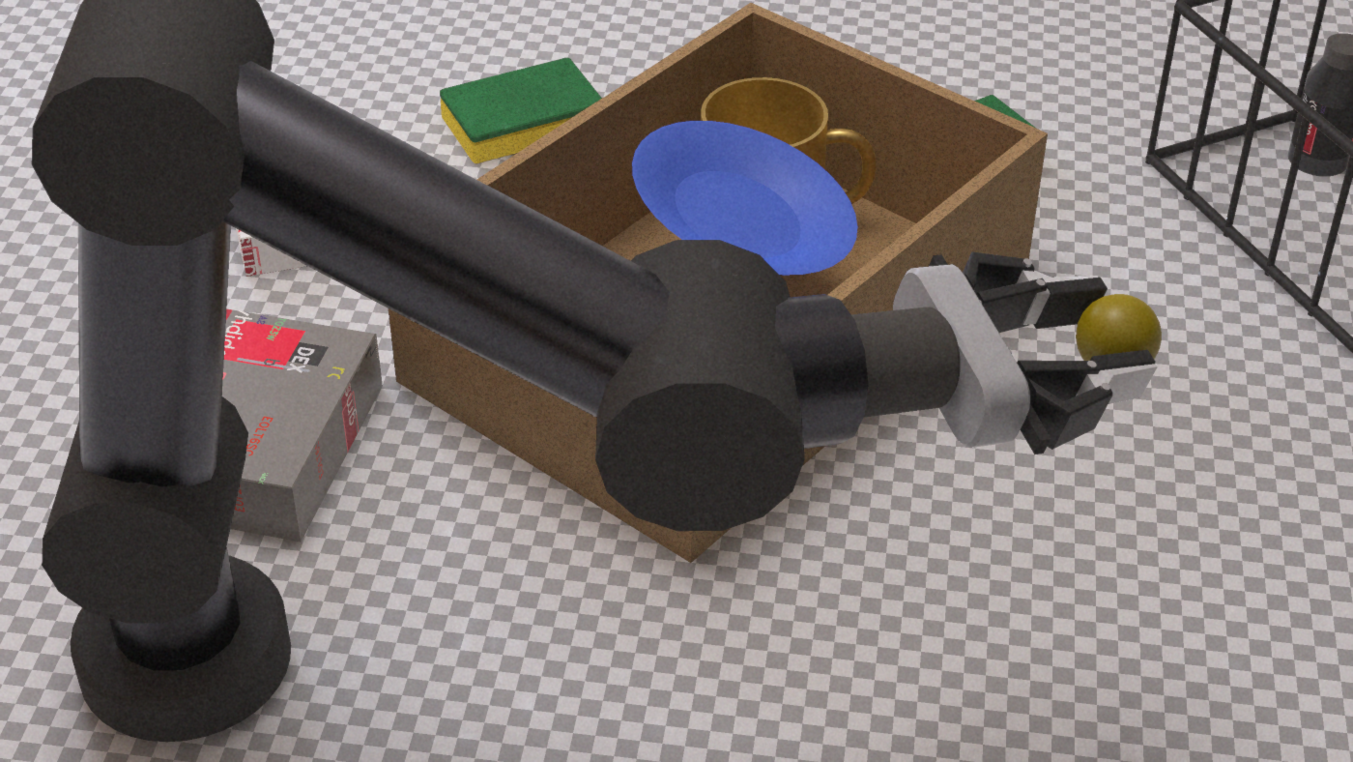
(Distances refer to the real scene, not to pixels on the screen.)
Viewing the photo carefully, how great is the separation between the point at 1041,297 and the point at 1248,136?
49.6cm

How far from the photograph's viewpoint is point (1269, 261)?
1.50m

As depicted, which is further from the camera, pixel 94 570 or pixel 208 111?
pixel 94 570

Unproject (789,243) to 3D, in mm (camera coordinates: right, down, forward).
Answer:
(75, -92, 1393)

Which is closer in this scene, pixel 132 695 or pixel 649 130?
pixel 132 695

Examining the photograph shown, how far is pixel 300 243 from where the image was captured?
3.104 feet

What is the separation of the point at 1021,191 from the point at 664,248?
0.52 m

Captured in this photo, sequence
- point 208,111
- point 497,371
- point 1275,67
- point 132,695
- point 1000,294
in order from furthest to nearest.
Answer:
point 1275,67 → point 497,371 → point 132,695 → point 1000,294 → point 208,111

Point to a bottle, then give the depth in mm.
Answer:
[1332, 103], 1555 mm

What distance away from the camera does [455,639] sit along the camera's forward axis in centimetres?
124.4

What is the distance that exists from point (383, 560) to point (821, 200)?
15.30 inches

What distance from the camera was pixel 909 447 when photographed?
4.496ft

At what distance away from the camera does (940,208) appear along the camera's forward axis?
53.76 inches

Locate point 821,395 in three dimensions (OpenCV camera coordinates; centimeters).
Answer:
(6.7, 0.6, 96.0)

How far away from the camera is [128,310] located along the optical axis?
3.294 ft

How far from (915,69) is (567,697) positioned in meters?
0.71

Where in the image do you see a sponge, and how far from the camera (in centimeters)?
(514,107), 161.4 centimeters

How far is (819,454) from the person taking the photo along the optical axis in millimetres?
1365

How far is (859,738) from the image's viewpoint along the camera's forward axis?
1190 millimetres
